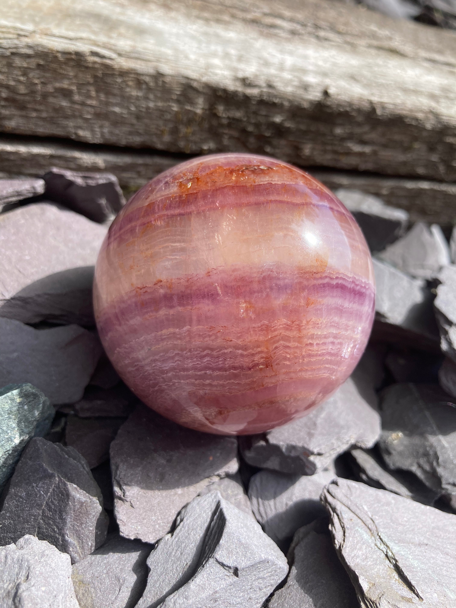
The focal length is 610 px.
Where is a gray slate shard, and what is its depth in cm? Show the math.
Position in the image: (318, 432)
Opposite edges: (250, 464), (376, 404)
Span in the image = √((376 - 250)² + (464 - 404)²) = 140 px
True span ≈ 4.0 cm
Distance = focal length · true span / span in the image = 610 · 4.0 / 140 = 17.4 cm
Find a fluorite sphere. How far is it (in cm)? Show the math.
Position in the image: (235, 292)
Opposite edges: (115, 368), (354, 219)
Span in the image = √((354 - 115)² + (368 - 219)²) = 282 px
True span ≈ 6.8 cm
Distance = focal length · true span / span in the image = 610 · 6.8 / 282 = 14.7 cm
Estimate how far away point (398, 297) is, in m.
0.205
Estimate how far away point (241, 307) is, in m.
0.142
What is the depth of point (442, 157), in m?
0.231
